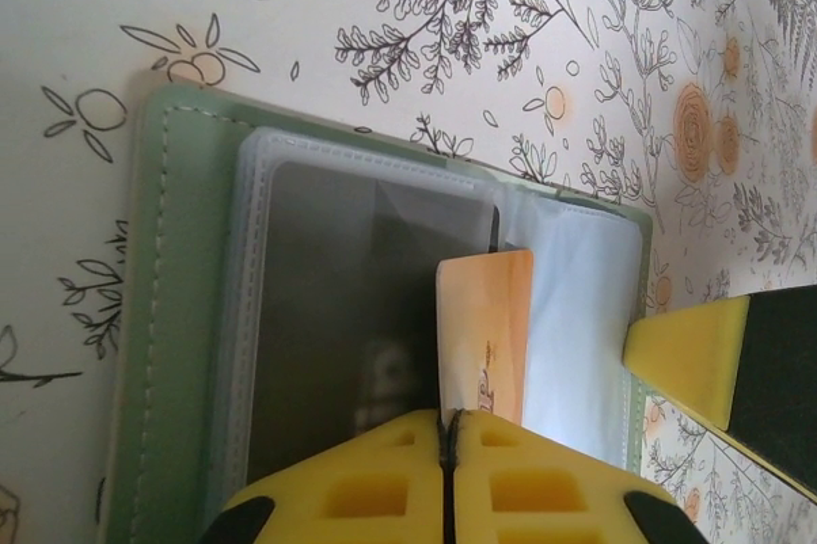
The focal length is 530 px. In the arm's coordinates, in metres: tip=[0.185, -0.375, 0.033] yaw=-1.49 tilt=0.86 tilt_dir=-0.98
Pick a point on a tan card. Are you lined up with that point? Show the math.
Tan card: pixel (482, 290)
Going straight down, the gripper lands at: (392, 414)
Offset right in the image ≈ 0.016 m
Offset up in the image ≈ 0.024 m
Image right, in the arm's axes = (cos(yaw), sin(yaw)) = (cos(-1.49), sin(-1.49)) = (0.081, -0.997)
Image up, in the arm's axes = (-sin(yaw), cos(yaw)) = (0.997, 0.081)
Move = offset right × image right + offset up × image up = 0.016 × (0.081, -0.997) + 0.024 × (0.997, 0.081) = (0.025, -0.014) m
Target = tip + move = (0.185, -0.375) + (0.025, -0.014) = (0.210, -0.389) m
Distance to move = √(0.025² + (-0.014)²) = 0.029 m
Lined up (within 0.02 m)? 0.029 ≥ 0.02, so no
